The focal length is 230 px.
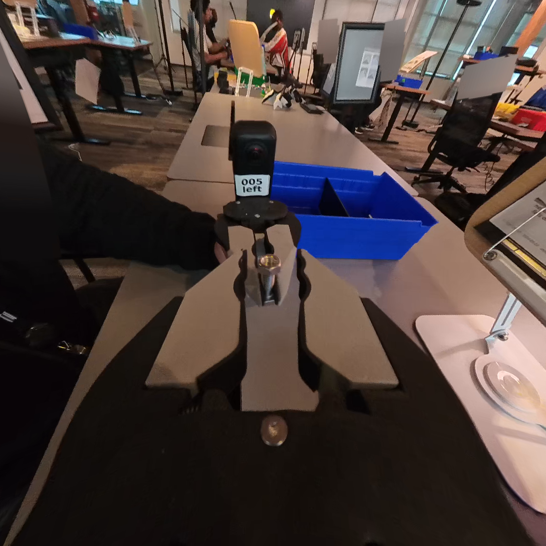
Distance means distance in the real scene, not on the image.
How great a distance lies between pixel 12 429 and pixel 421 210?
68.0cm

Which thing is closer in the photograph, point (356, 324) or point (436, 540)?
point (436, 540)

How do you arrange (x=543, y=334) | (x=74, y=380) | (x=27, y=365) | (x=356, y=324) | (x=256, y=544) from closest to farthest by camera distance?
(x=256, y=544) → (x=356, y=324) → (x=27, y=365) → (x=74, y=380) → (x=543, y=334)

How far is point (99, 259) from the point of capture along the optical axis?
1359 millimetres

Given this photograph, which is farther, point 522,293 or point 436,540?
point 522,293

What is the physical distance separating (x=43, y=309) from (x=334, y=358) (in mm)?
424

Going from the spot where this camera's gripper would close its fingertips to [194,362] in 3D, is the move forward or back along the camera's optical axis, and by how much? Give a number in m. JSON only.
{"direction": "back", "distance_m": 0.085}

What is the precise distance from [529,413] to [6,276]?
66.6 cm

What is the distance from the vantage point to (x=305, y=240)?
1.329 ft

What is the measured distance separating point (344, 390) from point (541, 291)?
0.916 feet

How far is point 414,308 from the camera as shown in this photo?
0.390 m

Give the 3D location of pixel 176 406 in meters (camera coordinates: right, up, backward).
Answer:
(-0.024, -0.034, -0.058)

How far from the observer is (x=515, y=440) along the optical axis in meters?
0.263

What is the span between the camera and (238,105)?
1.274 metres

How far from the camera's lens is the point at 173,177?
606mm

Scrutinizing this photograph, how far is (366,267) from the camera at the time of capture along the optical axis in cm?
44.9

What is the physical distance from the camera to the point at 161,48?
480.7 centimetres

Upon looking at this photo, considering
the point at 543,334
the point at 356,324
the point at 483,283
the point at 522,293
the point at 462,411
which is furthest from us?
the point at 483,283

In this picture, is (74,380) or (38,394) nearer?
(38,394)

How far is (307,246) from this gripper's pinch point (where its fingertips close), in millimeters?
278

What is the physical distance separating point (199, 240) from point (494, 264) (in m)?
0.374

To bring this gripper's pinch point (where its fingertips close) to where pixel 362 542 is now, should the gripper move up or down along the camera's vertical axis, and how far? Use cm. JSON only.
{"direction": "down", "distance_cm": 5.8}

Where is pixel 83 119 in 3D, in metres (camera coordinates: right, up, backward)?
(-2.431, 1.962, -2.934)

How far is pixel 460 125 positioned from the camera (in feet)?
7.298

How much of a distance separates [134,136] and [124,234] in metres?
3.235

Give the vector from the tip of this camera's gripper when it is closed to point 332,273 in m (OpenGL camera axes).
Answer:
(0.028, -0.015, 0.044)

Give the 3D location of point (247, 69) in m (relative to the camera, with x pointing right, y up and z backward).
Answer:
(-0.162, 1.311, -1.474)
